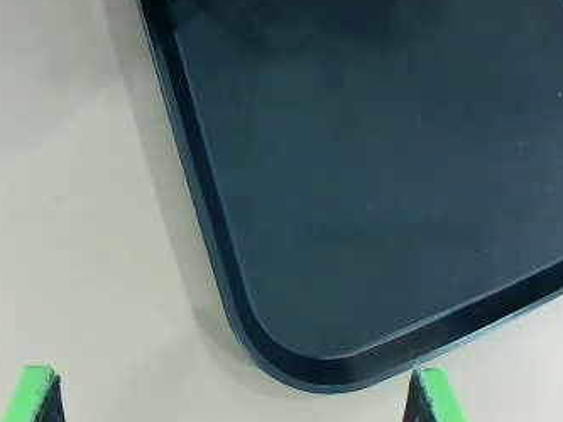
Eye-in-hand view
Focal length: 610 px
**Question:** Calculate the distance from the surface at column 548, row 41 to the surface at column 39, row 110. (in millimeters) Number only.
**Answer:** 280

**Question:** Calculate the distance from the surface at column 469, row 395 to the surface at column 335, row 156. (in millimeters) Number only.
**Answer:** 159

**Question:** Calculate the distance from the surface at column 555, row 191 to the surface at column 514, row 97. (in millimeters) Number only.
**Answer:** 61

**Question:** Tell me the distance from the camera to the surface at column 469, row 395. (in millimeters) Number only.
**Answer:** 325

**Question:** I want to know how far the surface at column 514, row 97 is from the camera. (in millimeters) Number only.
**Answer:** 319

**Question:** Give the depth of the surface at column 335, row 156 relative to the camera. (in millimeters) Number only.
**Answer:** 287

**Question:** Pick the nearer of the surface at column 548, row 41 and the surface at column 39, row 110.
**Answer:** surface at column 39, row 110

